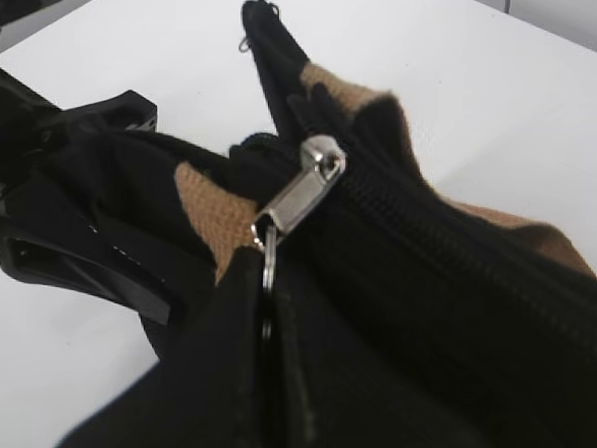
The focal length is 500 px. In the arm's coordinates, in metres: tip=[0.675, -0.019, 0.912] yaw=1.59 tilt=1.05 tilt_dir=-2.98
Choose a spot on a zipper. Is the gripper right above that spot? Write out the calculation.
Zipper: pixel (303, 197)
Where the gripper would land: (347, 420)
Gap right in the image ≈ 0.013 m (measured in the arm's xy plane; from this camera angle, the point appears left of the landing spot)
Gap up in the image ≈ 0.009 m
Image right, in the arm's axes = (cos(yaw), sin(yaw)) = (cos(1.59), sin(1.59)) = (-0.019, 1.000)
Image up, in the arm's axes = (-sin(yaw), cos(yaw)) = (-1.000, -0.019)
Move = gap right × image right + gap up × image up = 0.013 × (-0.019, 1.000) + 0.009 × (-1.000, -0.019) = (-0.009, 0.013) m
Target = tip + move = (0.675, -0.019) + (-0.009, 0.013) = (0.666, -0.006) m
Length of the move = √((-0.009)² + 0.013²) = 0.016 m
Lined up (within 0.02 m)? 0.016 < 0.02, so yes
